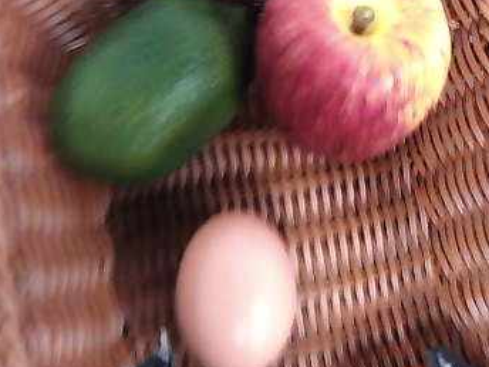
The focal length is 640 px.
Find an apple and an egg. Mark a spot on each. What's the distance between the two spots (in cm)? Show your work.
Apple: pixel (353, 30), depth ~ 21.1 cm
Egg: pixel (236, 293), depth ~ 22.3 cm
Difference in the image plane ~ 9.6 cm
Depth difference = 22.3 - 21.1 = 1.2 cm
Total distance = sqrt(difference in the image plane**2 + depth difference**2) = sqrt(9.6**2 + 1.2**2) = 9.7 cm
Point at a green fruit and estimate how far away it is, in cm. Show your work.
Pixel: (157, 86)
Edges: (69, 162), (244, 8)
Apparent size = sqrt((244 - 69)**2 + (162 - 8)**2) = 233 px
Physical size ~ 8.6 cm
Distance = focal length * physical size / apparent size = 640 * 8.6 / 233 = 23.6 cm
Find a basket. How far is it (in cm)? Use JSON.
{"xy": [441, 242], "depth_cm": 26.8}
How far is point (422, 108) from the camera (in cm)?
22.6
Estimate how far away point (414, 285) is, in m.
0.27
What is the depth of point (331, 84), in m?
0.21
